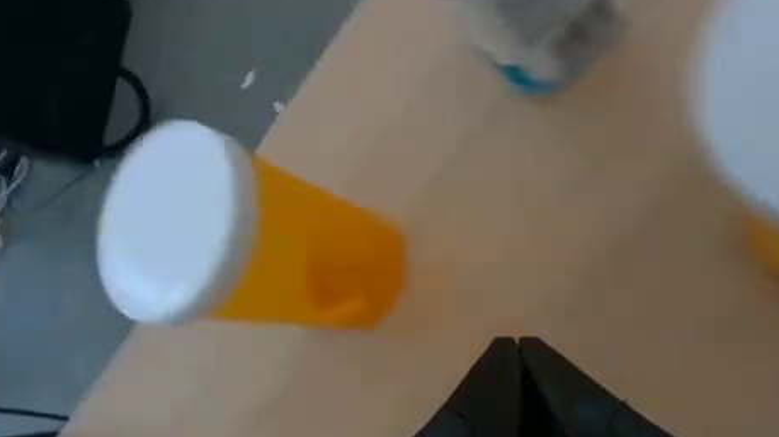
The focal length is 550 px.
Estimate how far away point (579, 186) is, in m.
0.141
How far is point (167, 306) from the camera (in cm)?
10.6
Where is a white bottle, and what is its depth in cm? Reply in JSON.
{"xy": [531, 7], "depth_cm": 11.2}
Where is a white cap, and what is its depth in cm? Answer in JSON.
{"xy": [176, 220], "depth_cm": 10.9}
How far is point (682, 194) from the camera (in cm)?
13.0
